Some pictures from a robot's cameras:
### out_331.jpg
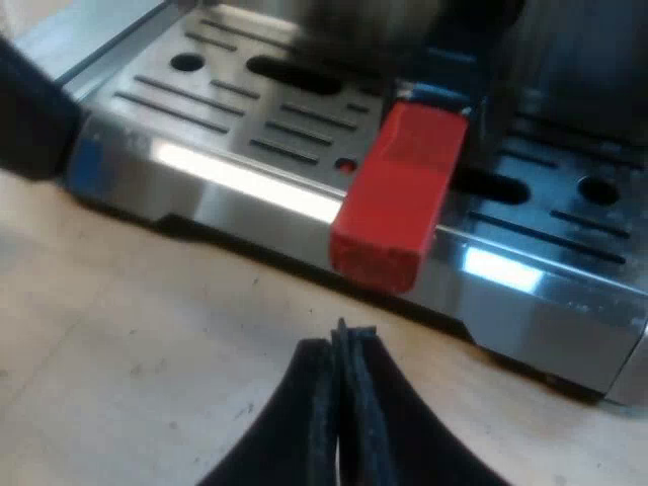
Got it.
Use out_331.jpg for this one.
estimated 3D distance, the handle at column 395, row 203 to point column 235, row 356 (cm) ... 17
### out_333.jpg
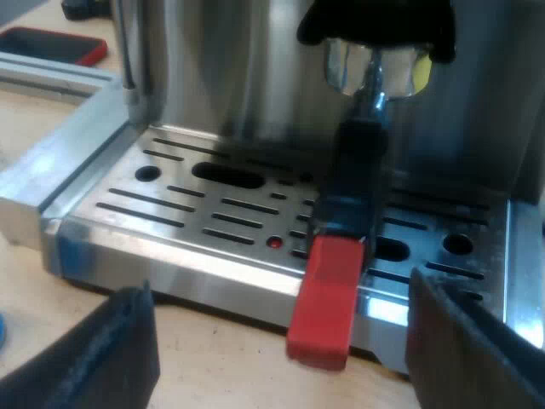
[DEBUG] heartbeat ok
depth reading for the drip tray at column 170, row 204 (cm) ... 36
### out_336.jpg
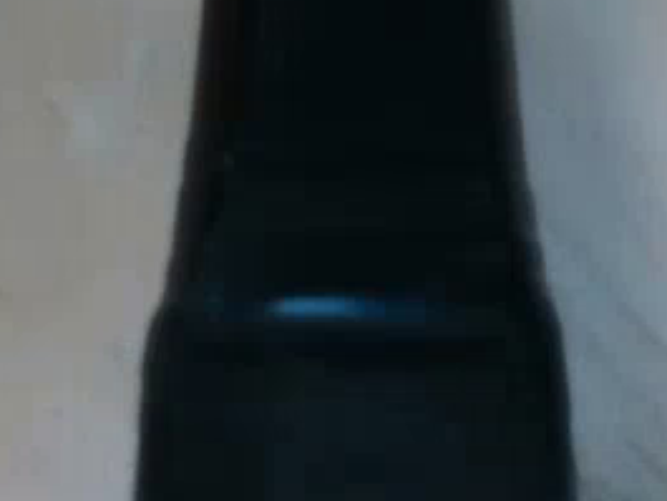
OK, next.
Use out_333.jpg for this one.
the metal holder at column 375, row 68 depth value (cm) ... 24
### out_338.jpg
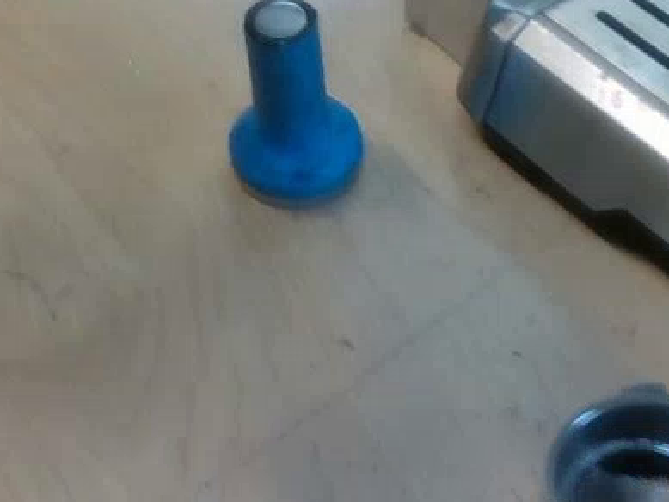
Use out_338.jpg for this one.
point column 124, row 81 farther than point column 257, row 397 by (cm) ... 9
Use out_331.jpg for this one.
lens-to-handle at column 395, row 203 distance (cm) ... 14
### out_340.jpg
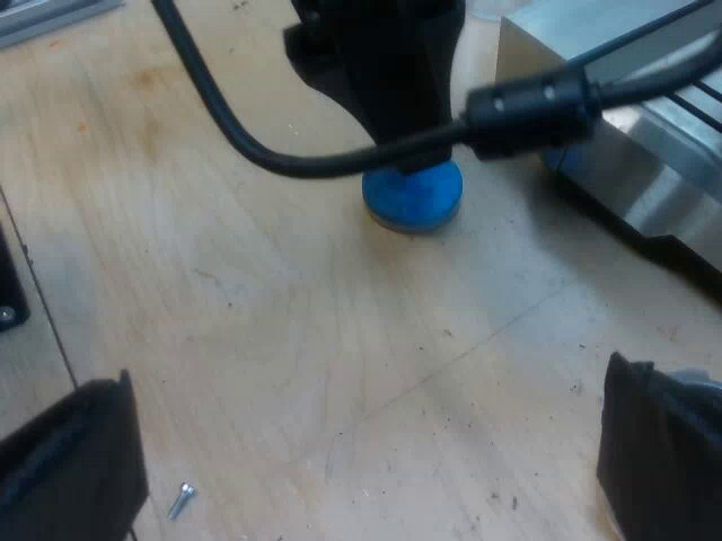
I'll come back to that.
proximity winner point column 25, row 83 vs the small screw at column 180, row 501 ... small screw at column 180, row 501
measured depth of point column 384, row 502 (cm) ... 26
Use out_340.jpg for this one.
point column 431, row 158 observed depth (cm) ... 27
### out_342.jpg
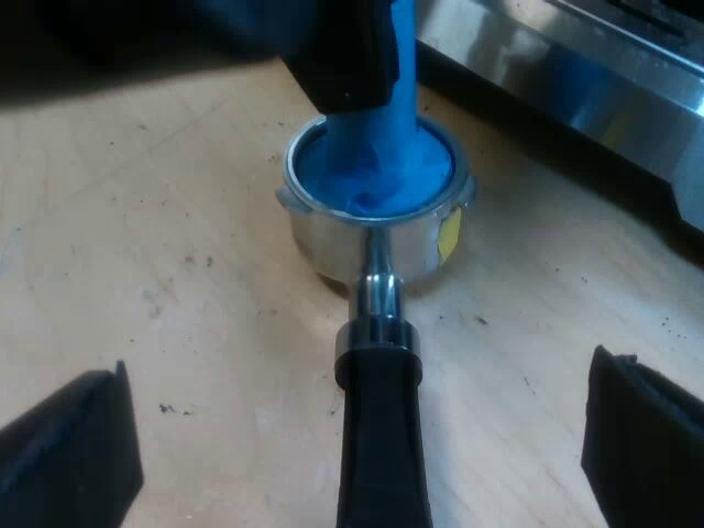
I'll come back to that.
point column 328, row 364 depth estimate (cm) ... 21
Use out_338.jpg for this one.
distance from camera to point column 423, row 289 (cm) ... 36
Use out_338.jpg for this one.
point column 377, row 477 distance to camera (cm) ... 32
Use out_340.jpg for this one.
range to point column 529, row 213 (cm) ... 34
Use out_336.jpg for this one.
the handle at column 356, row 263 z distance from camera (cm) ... 10
